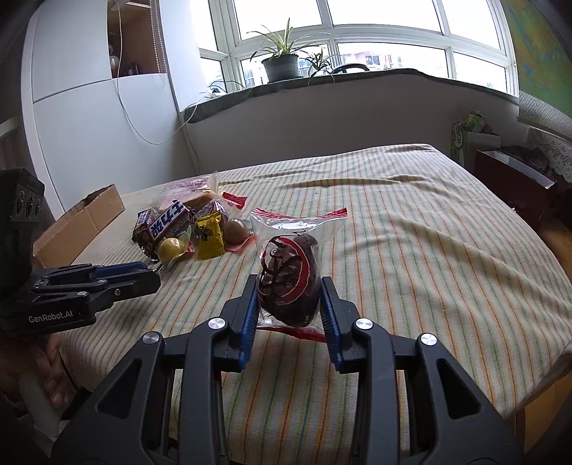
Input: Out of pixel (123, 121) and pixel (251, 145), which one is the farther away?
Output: pixel (251, 145)
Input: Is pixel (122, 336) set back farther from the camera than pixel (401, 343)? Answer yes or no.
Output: yes
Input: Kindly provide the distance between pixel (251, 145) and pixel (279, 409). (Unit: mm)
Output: about 827 mm
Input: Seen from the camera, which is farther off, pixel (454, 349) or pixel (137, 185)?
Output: pixel (137, 185)
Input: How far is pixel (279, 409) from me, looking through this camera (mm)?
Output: about 80 mm
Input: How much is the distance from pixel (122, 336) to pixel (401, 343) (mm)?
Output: about 190 mm
